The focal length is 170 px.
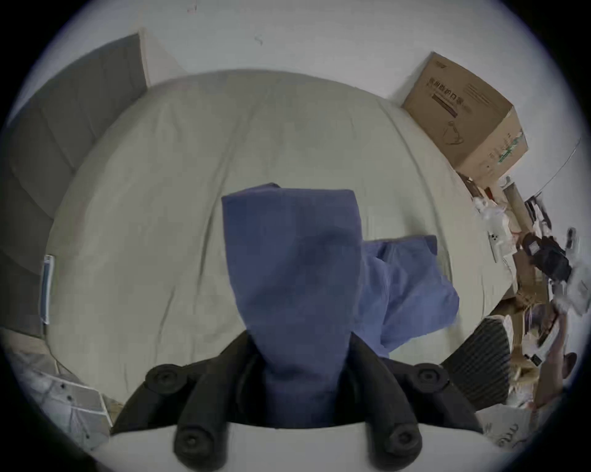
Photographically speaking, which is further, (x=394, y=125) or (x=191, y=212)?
(x=394, y=125)

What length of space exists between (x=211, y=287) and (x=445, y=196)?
652 mm

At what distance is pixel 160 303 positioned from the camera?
0.570ft

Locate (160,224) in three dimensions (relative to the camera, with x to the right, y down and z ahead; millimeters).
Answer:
(-209, -19, 218)

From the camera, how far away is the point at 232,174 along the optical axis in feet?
0.920

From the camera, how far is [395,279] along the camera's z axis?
241 mm

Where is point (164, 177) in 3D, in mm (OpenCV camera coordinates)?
(-244, -111, 254)

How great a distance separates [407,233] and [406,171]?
8.49 inches

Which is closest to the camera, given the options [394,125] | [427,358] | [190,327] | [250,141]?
[190,327]

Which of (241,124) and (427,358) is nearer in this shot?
(427,358)

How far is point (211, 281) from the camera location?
0.203 meters

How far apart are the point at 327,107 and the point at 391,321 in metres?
0.618

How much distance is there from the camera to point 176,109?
364 millimetres

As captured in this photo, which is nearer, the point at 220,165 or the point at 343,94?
the point at 220,165

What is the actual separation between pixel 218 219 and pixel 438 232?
46.3 centimetres

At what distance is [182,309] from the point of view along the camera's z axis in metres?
0.178

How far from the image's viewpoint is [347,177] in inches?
12.97

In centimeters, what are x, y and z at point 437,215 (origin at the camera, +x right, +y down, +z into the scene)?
(36.6, -5.5, 35.5)

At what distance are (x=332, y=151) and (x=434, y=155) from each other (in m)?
0.562

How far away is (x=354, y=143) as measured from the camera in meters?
0.397

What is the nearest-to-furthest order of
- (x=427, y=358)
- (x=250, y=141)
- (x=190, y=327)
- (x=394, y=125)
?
(x=190, y=327)
(x=427, y=358)
(x=250, y=141)
(x=394, y=125)

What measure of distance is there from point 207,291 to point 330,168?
306mm

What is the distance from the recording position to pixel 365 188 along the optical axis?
0.327m
